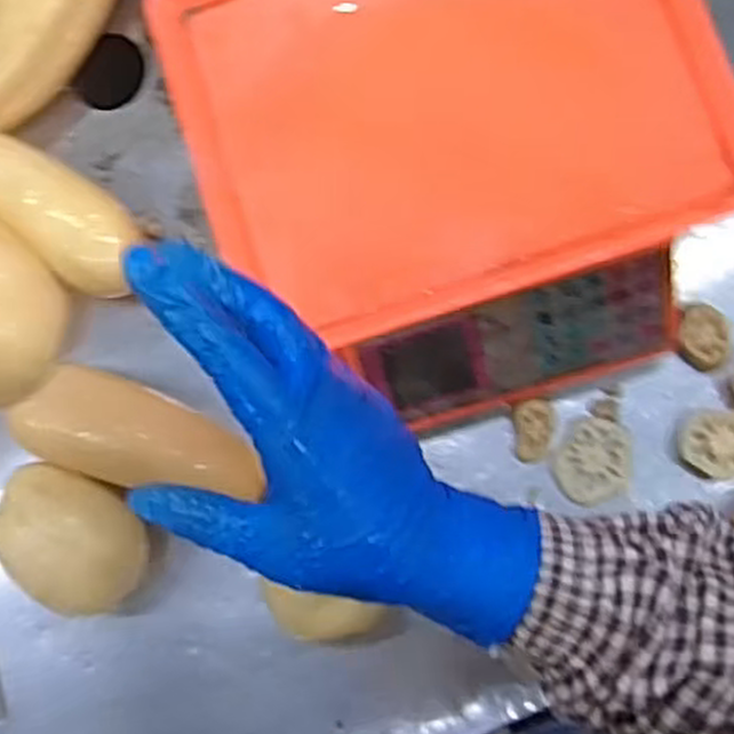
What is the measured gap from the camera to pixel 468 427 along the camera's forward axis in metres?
0.593

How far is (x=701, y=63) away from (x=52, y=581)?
483 mm

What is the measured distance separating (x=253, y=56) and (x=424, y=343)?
19.4 centimetres

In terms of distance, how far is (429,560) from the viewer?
0.344 m

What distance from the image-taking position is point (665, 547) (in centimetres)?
35.1

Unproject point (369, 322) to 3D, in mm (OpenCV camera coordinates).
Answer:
(2, -24, 498)

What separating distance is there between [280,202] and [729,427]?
315 mm

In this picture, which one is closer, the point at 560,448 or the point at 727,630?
the point at 727,630

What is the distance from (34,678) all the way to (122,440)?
6.81 inches

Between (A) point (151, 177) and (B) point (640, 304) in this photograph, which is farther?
(A) point (151, 177)

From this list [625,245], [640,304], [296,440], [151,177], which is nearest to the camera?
[296,440]

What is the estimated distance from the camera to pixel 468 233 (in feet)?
1.690

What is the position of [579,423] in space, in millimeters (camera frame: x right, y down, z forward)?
(140, 37, 586)

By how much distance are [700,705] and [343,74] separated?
0.386 meters

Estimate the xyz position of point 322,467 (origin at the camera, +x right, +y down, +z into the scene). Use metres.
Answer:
(-0.016, 0.037, 0.331)

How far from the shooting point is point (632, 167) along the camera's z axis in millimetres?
501

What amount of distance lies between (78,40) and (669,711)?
1.828 ft

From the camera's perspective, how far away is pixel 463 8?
0.529 metres

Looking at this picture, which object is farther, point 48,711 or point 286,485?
point 48,711

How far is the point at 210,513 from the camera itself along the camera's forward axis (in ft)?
1.124

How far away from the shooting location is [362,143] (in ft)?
1.727

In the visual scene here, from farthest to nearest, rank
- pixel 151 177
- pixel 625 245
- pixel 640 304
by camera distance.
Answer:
pixel 151 177 > pixel 640 304 > pixel 625 245

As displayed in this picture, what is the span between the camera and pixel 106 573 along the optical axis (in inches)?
21.56
